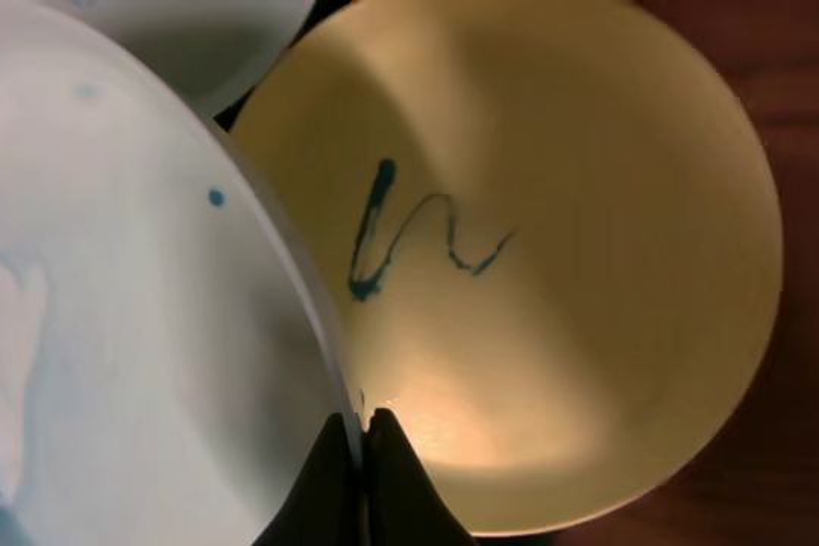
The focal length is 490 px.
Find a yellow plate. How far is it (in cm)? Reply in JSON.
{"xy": [501, 144], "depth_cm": 17.7}
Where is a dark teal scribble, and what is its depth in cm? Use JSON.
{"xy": [363, 287], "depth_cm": 18.0}
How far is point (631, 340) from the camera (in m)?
0.166
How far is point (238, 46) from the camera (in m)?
0.178
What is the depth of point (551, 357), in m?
0.171
